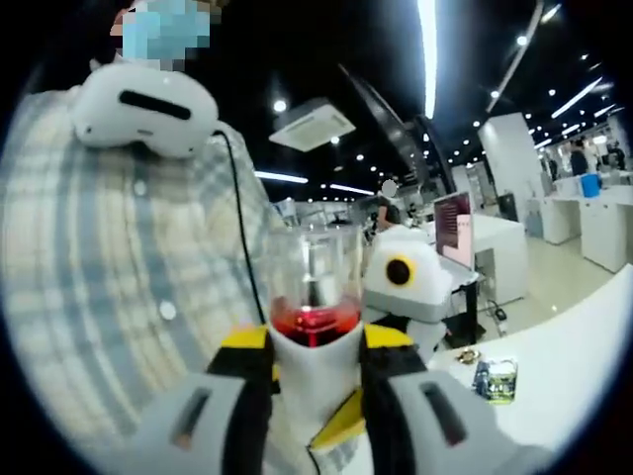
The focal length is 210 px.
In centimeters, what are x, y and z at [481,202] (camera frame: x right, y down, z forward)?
(430.5, -87.8, 411.5)

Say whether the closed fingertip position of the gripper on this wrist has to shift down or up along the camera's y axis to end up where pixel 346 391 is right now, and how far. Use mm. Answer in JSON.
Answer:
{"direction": "down", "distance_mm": 32}

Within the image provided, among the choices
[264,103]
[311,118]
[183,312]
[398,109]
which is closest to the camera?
[183,312]

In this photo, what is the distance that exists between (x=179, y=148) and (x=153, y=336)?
15.4cm

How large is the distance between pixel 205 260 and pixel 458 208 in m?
0.650

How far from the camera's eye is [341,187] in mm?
5356

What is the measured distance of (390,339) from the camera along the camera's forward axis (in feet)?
0.291

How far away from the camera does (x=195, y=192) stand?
17.5 cm

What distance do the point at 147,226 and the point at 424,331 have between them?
0.228 meters

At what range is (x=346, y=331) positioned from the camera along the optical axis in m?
0.087

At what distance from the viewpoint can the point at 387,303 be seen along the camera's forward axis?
0.158 metres

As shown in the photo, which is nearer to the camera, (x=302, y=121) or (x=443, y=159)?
(x=443, y=159)

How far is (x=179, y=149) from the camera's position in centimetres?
14.4

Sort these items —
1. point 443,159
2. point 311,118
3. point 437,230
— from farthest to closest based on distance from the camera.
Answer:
point 311,118 → point 437,230 → point 443,159

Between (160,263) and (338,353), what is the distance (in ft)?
0.443

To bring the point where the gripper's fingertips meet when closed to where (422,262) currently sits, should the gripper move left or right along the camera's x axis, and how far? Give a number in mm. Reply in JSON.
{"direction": "right", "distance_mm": 68}

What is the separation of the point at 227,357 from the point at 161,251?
0.104 metres

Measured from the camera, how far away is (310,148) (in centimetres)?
310.6

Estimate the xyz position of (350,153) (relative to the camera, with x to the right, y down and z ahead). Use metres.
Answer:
(0.754, -1.831, 4.332)

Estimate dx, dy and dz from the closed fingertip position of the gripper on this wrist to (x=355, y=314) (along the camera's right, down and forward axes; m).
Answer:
(0.006, -0.020, -0.039)

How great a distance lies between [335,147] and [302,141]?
1.313m

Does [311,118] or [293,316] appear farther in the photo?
[311,118]

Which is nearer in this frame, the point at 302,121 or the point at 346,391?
the point at 346,391

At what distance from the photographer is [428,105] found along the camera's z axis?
2.277 meters

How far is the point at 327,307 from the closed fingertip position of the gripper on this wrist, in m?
0.054

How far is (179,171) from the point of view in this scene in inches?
6.35

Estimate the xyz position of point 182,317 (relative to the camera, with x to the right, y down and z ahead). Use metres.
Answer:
(-0.098, 0.059, 0.120)
